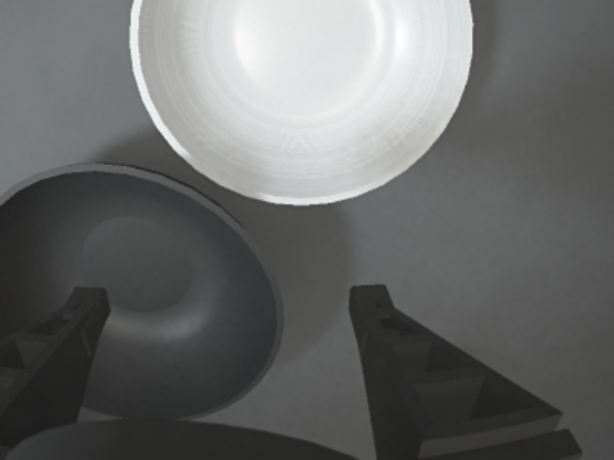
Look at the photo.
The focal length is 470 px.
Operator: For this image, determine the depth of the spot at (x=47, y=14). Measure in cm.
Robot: ~17.0 cm
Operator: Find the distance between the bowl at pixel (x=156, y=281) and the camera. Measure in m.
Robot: ~0.236 m
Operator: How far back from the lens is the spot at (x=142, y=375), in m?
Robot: ~0.242 m
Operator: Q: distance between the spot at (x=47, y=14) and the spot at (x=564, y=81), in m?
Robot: ~0.252 m
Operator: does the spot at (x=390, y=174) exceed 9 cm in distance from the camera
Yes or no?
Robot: Yes
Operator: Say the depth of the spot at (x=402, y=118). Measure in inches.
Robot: ~7.7 in
